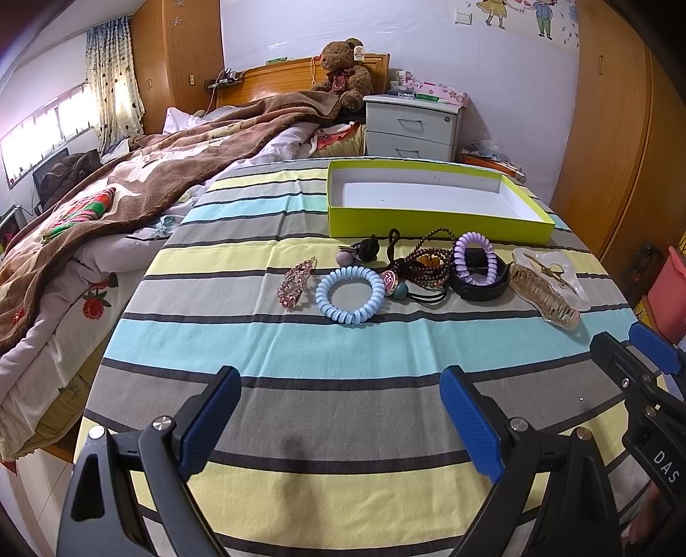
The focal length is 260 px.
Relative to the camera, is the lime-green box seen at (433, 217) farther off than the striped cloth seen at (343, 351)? yes
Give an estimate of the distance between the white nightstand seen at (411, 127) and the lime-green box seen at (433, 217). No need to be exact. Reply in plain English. It comes to 932 mm.
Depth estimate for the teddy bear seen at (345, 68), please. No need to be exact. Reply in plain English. I'd say 941 mm.
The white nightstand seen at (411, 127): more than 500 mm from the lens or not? yes
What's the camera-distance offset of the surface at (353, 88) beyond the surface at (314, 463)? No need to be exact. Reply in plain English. 843 mm, approximately.
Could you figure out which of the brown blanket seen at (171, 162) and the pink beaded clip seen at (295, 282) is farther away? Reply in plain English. I think the brown blanket.
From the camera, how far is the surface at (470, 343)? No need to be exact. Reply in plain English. Roughly 171 mm from the viewpoint.
